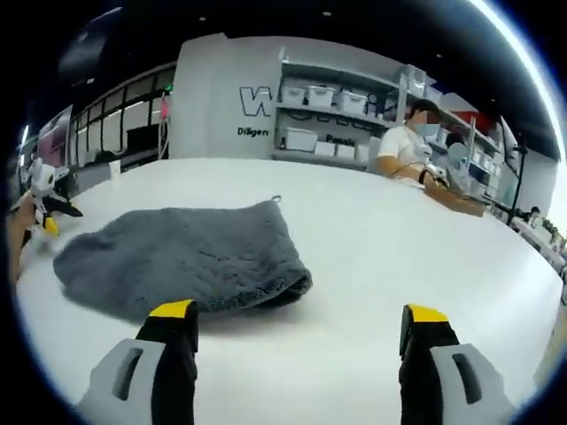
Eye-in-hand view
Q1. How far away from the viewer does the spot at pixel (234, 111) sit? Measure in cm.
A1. 223.0 centimetres.

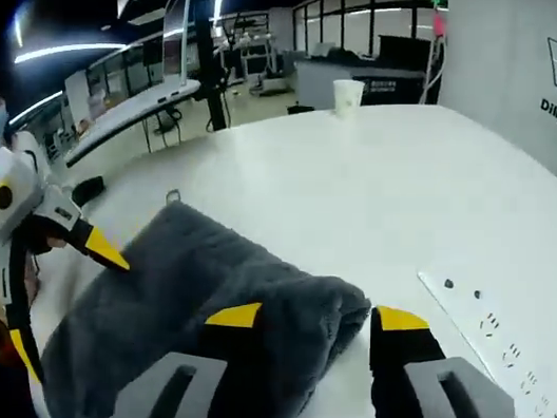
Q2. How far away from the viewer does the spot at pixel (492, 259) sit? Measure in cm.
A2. 15.1 centimetres.

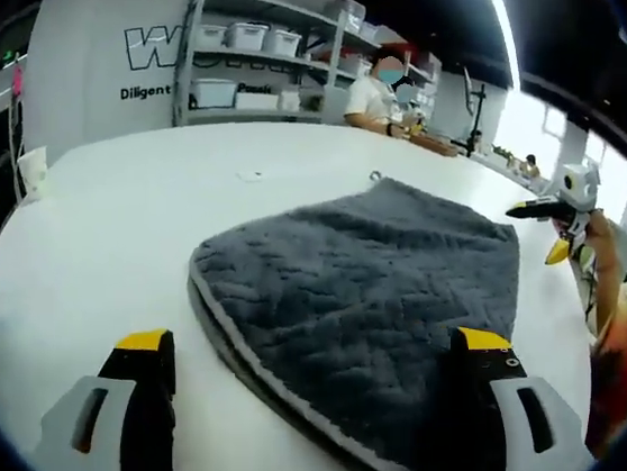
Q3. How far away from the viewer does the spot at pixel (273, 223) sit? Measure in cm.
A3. 23.2 centimetres.

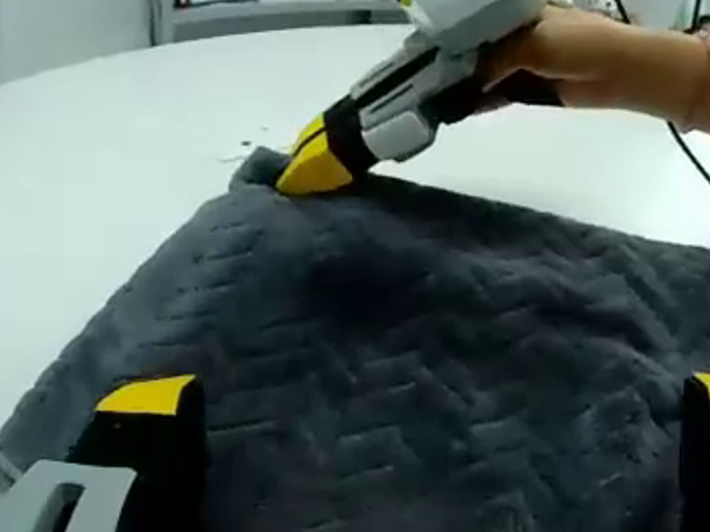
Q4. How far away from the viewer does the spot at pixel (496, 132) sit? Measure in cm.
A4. 41.0 centimetres.

